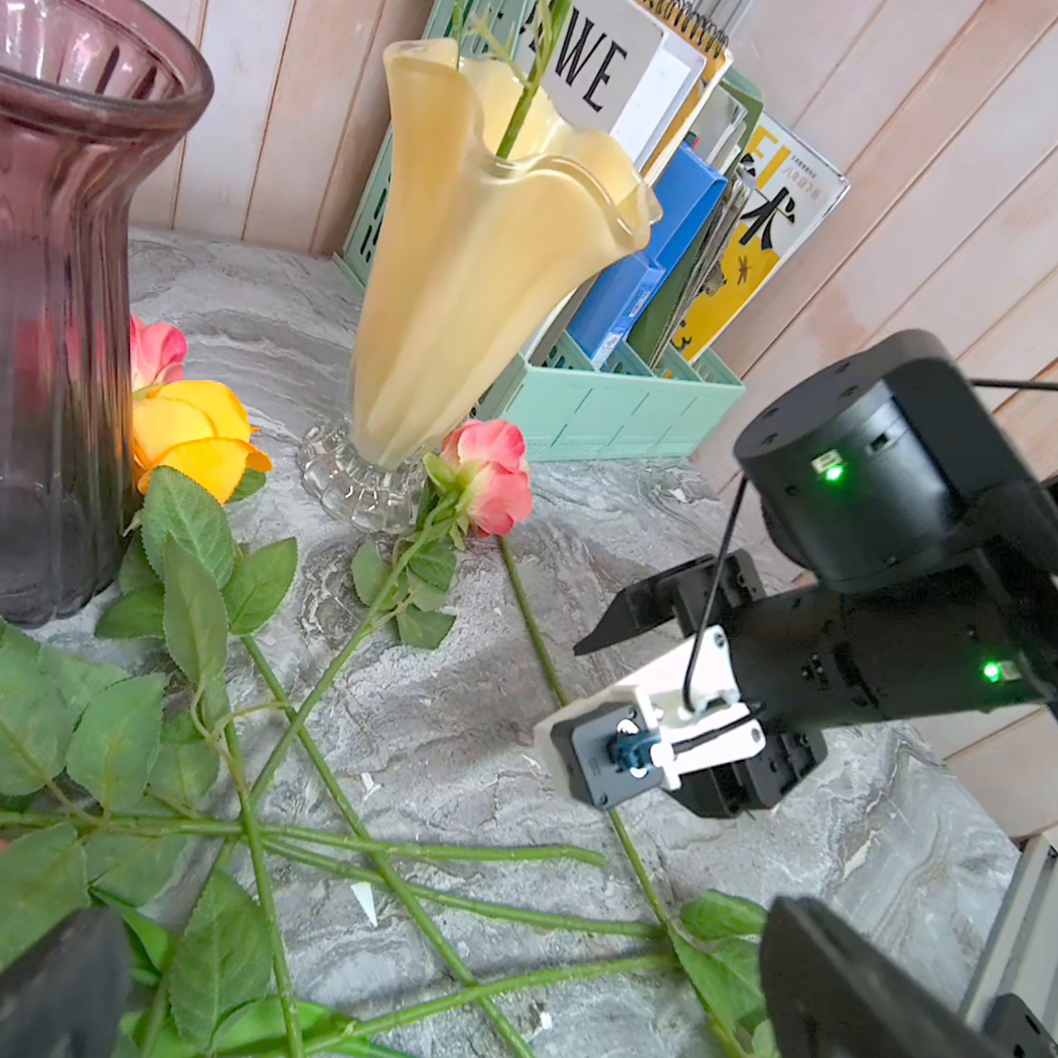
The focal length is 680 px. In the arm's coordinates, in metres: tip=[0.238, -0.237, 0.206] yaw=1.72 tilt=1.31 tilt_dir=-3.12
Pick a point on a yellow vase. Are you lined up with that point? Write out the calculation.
Yellow vase: at (476, 260)
Going straight down, the gripper lands: below the picture
Gap right in the picture ≈ 0.022 m
Gap up in the picture ≈ 0.261 m
Picture right, in the arm's axes = (cos(yaw), sin(yaw)) = (cos(1.72), sin(1.72)) = (-0.149, 0.989)
Picture up, in the arm's axes = (-sin(yaw), cos(yaw)) = (-0.989, -0.149)
Move = gap right × picture right + gap up × picture up = 0.022 × (-0.149, 0.989) + 0.261 × (-0.989, -0.149) = (-0.261, -0.017) m
Target = tip + move = (0.238, -0.237) + (-0.261, -0.017) = (-0.023, -0.254) m
Distance to move = √((-0.261)² + (-0.017)²) = 0.262 m
Lined up (within 0.02 m)? 0.262 ≥ 0.02, so no
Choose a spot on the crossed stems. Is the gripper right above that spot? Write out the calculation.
Crossed stems: at (384, 850)
Going straight down, the gripper lands: below the picture
Gap right in the picture ≈ 0.059 m
Gap up in the picture ≈ 0.091 m
Picture right, in the arm's axes = (cos(yaw), sin(yaw)) = (cos(1.72), sin(1.72)) = (-0.149, 0.989)
Picture up, in the arm's axes = (-sin(yaw), cos(yaw)) = (-0.989, -0.149)
Move = gap right × picture right + gap up × picture up = 0.059 × (-0.149, 0.989) + 0.091 × (-0.989, -0.149) = (-0.099, 0.045) m
Target = tip + move = (0.238, -0.237) + (-0.099, 0.045) = (0.139, -0.192) m
Distance to move = √((-0.099)² + 0.045²) = 0.109 m
Lined up (within 0.02 m)? 0.109 ≥ 0.02, so no
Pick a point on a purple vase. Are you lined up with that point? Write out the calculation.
Purple vase: at (7, 270)
Going straight down, the gripper lands: below the picture
Gap right in the picture ≈ -0.123 m
Gap up in the picture ≈ 0.159 m
Picture right, in the arm's axes = (cos(yaw), sin(yaw)) = (cos(1.72), sin(1.72)) = (-0.149, 0.989)
Picture up, in the arm's axes = (-sin(yaw), cos(yaw)) = (-0.989, -0.149)
Move = gap right × picture right + gap up × picture up = -0.123 × (-0.149, 0.989) + 0.159 × (-0.989, -0.149) = (-0.139, -0.145) m
Target = tip + move = (0.238, -0.237) + (-0.139, -0.145) = (0.099, -0.382) m
Distance to move = √((-0.139)² + (-0.145)²) = 0.201 m
Lined up (within 0.02 m)? 0.201 ≥ 0.02, so no
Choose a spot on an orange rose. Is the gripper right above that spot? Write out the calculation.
Orange rose: at (195, 433)
Going straight down, the gripper lands: below the picture
Gap right in the picture ≈ -0.068 m
Gap up in the picture ≈ 0.220 m
Picture right, in the arm's axes = (cos(yaw), sin(yaw)) = (cos(1.72), sin(1.72)) = (-0.149, 0.989)
Picture up, in the arm's axes = (-sin(yaw), cos(yaw)) = (-0.989, -0.149)
Move = gap right × picture right + gap up × picture up = -0.068 × (-0.149, 0.989) + 0.220 × (-0.989, -0.149) = (-0.207, -0.100) m
Target = tip + move = (0.238, -0.237) + (-0.207, -0.100) = (0.031, -0.337) m
Distance to move = √((-0.207)² + (-0.100)²) = 0.230 m
Lined up (within 0.02 m)? 0.230 ≥ 0.02, so no
